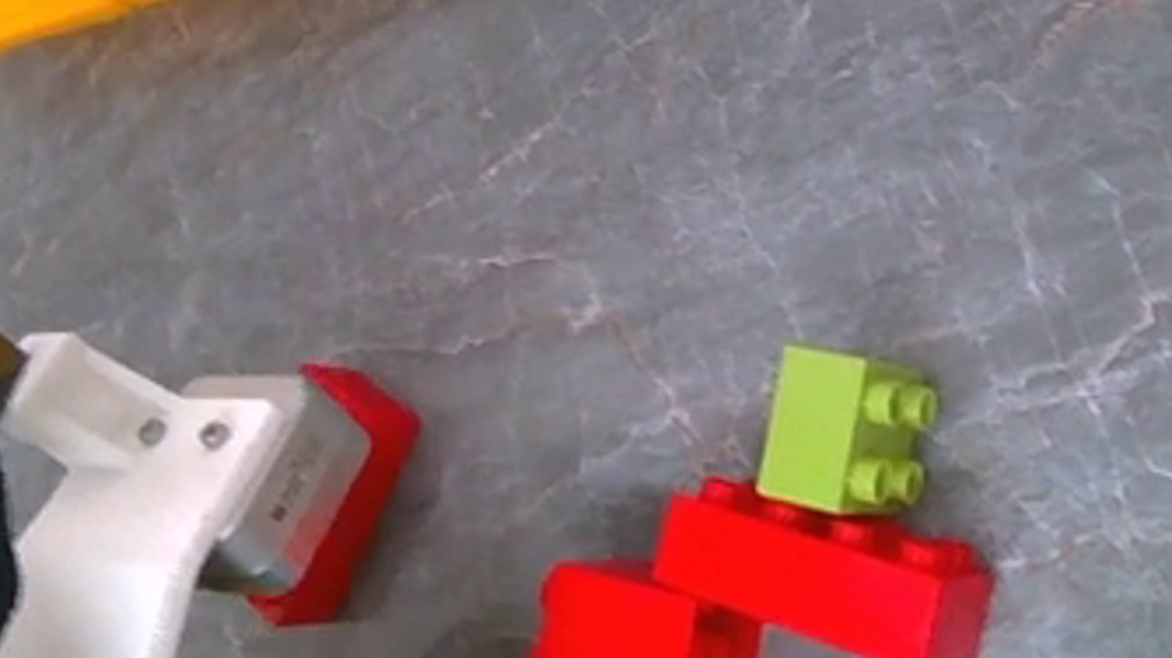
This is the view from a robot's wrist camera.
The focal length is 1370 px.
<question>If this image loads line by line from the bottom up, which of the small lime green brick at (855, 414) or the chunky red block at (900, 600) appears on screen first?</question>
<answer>the chunky red block</answer>
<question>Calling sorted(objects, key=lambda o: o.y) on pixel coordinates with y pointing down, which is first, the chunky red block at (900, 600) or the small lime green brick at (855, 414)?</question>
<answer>the small lime green brick</answer>
